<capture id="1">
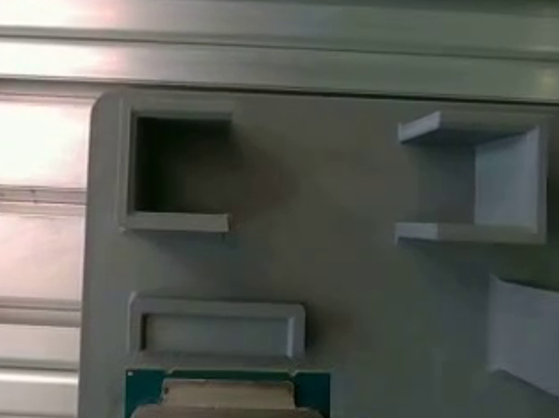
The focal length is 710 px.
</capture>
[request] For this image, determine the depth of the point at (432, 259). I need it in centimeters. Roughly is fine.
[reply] Somewhere near 25 cm.
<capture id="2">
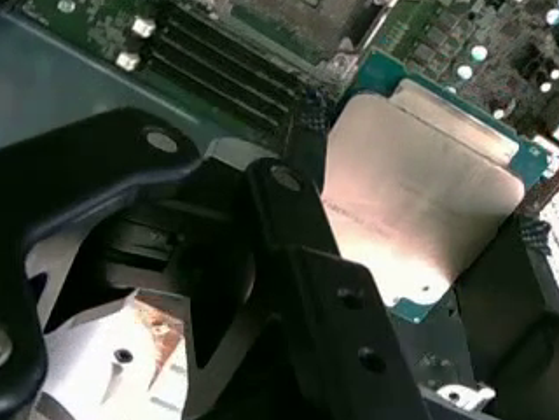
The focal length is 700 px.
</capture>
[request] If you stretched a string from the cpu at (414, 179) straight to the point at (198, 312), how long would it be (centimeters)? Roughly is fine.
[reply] It comes to 6 cm.
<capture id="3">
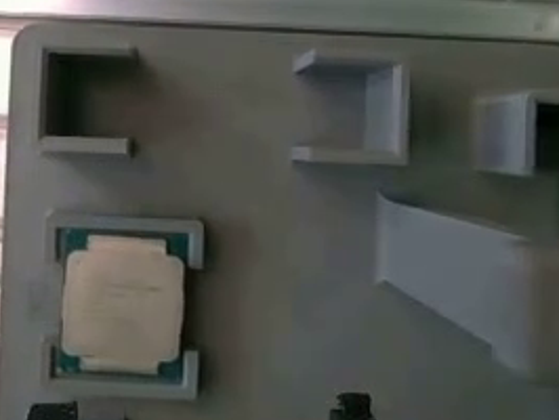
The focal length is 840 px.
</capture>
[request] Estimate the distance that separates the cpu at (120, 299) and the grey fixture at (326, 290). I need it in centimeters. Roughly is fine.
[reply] My estimate is 8 cm.
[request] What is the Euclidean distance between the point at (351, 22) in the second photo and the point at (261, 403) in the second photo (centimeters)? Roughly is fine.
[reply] Just about 31 cm.
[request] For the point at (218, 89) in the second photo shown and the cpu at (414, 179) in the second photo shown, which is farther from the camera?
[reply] The farther one is the point at (218, 89) in the second photo shown.
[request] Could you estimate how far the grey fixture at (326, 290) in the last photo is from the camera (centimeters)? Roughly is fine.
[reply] Depth: 33 cm.
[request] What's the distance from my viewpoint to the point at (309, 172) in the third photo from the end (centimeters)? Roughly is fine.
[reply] 25 cm, roughly.
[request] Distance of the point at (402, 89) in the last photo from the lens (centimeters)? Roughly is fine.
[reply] I'd estimate 29 cm.
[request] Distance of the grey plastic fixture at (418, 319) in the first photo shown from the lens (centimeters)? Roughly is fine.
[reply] Around 25 cm.
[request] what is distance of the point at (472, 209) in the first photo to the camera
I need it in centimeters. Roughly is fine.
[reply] The camera is 26 cm from the point at (472, 209) in the first photo.
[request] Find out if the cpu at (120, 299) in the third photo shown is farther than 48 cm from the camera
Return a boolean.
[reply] False
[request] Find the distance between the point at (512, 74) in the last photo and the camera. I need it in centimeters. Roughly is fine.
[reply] Roughly 33 cm from the viewpoint.
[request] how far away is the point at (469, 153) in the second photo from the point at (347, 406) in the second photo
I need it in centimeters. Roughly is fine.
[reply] About 8 cm apart.
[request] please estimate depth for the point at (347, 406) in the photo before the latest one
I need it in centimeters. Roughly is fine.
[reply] The depth is 7 cm.
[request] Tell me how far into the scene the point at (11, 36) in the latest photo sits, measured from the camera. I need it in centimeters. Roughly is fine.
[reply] Around 31 cm.
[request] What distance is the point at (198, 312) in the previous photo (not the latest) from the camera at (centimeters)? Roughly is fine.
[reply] I'd say 11 cm.
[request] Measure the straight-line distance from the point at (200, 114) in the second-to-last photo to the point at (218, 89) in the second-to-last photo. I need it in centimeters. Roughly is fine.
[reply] That's roughly 2 cm.
